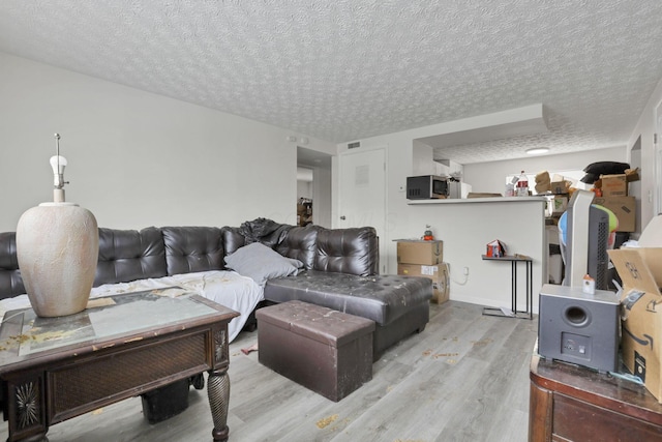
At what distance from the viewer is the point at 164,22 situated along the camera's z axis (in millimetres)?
2041

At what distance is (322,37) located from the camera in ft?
7.23

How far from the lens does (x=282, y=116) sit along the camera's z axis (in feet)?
12.9

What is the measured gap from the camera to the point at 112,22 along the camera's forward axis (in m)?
2.04

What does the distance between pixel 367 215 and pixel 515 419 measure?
12.1 ft

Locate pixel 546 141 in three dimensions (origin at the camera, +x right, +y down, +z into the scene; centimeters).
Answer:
(352, -130, 495)

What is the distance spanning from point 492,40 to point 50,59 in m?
3.55

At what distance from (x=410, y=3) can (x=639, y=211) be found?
13.3 ft

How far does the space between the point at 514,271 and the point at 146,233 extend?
392cm

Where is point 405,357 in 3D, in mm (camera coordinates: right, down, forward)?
(550, 1001, 2221)

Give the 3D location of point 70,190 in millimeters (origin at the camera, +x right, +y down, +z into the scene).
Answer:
(-2355, -272, 2742)

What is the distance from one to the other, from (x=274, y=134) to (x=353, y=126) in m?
1.14

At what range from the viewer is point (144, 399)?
1.51 m

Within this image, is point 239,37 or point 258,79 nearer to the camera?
point 239,37

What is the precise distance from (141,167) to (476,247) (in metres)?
4.06

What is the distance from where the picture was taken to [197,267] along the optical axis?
2979mm

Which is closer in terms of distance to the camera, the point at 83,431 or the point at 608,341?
the point at 608,341

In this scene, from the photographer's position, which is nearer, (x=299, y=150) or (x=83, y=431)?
(x=83, y=431)

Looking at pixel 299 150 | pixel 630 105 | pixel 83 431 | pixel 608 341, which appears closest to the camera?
pixel 608 341

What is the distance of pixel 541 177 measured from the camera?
4598mm

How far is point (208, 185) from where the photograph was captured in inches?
145

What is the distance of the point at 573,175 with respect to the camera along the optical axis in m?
6.08

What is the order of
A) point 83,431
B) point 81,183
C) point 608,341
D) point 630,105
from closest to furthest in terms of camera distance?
1. point 608,341
2. point 83,431
3. point 81,183
4. point 630,105
